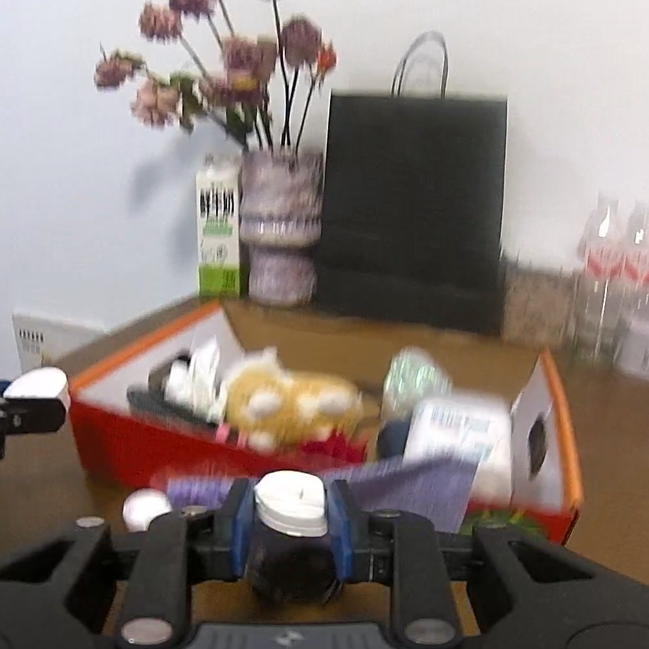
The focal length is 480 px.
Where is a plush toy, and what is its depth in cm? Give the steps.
Location: (281, 407)
Opposite edges: (226, 407), (354, 385)
Size in pixels = sqrt((354 - 226)**2 + (407 - 385)**2) = 130 px
Real size ~ 9.9 cm
Depth = focal length * real size / size in pixels = 480 * 9.9 / 130 = 36.6 cm
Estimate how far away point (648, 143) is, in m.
0.498
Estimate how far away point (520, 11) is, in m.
0.500
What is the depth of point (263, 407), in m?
0.344
